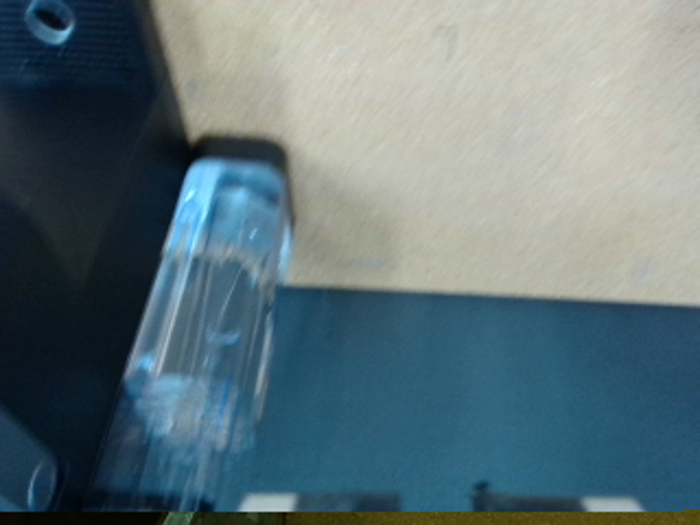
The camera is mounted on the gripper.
Is point x=82, y=432 or is point x=16, y=471 the farther one from the camera?
=> Point x=82, y=432
depth check: point x=672, y=66 vs point x=38, y=482, which is farther
=> Point x=672, y=66
Tell me the distance from the viewpoint to point x=79, y=502.
=> 380 millimetres
Checking: how far is point x=628, y=106 from my camera right now?
=> 483 millimetres
What distance separates point x=274, y=16 from the camera?
=> 445 millimetres
